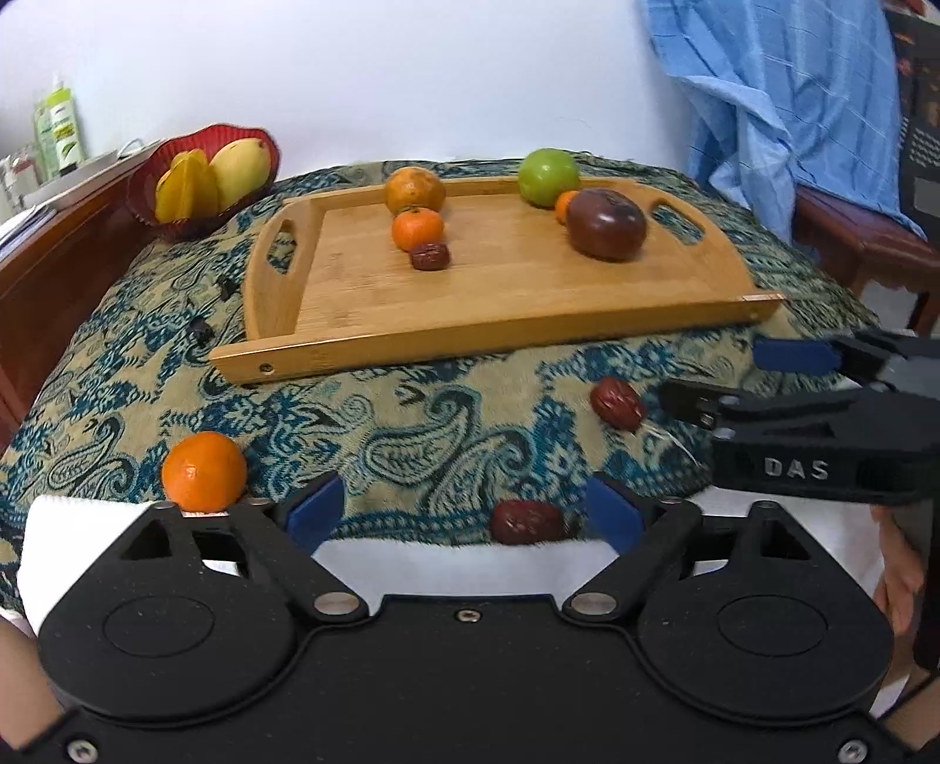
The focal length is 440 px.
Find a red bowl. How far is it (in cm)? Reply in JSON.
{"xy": [176, 231], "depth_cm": 41.7}
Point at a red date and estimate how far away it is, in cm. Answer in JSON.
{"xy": [430, 256], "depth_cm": 29.6}
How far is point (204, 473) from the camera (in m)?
0.161
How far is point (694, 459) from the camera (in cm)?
20.3
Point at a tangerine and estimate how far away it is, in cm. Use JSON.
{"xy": [417, 229], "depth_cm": 31.1}
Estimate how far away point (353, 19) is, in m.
0.520
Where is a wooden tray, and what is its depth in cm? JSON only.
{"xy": [499, 294], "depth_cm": 28.2}
